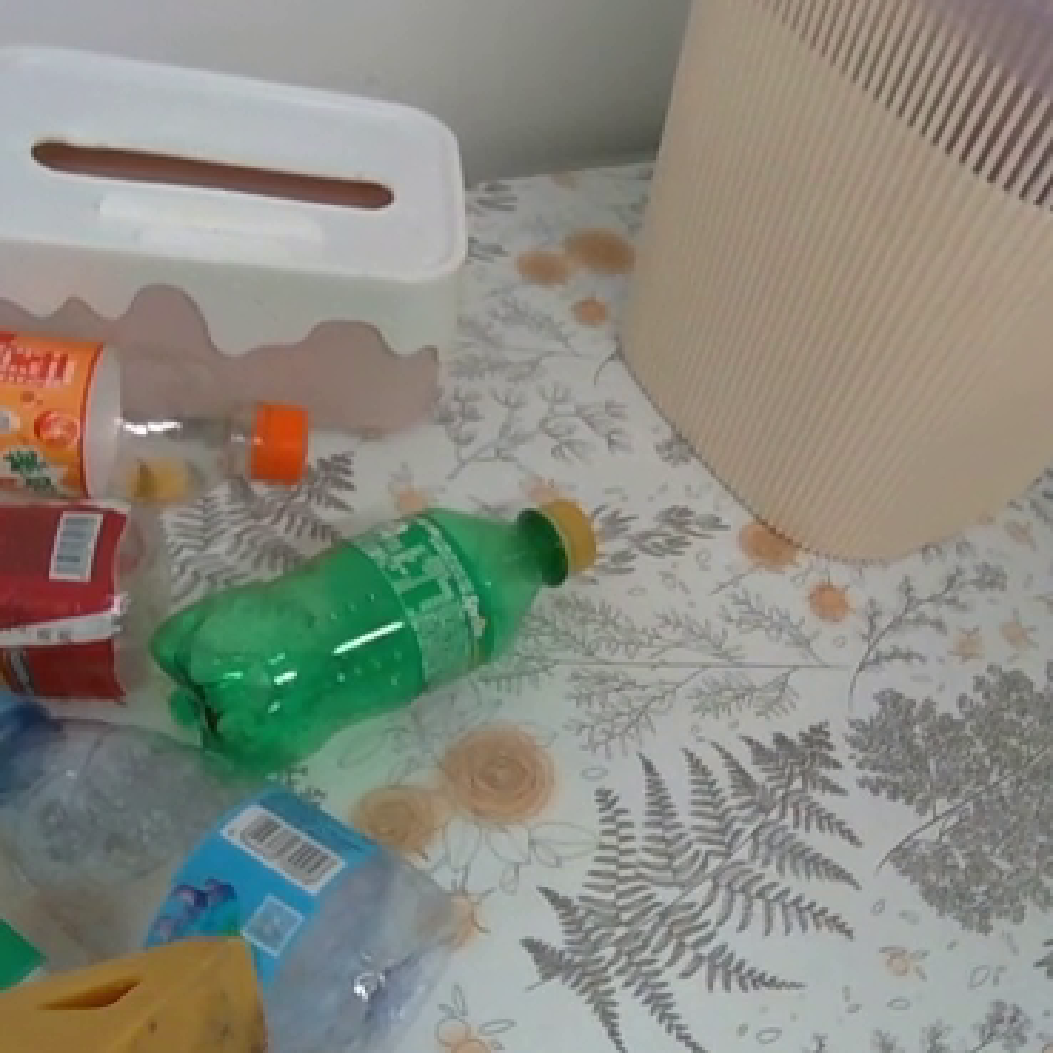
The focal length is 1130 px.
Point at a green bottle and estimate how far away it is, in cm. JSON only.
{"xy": [346, 634], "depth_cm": 36.1}
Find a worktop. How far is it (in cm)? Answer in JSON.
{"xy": [903, 828], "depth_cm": 43.9}
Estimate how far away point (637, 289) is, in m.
0.540
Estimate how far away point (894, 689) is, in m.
0.482
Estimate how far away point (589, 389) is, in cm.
54.7
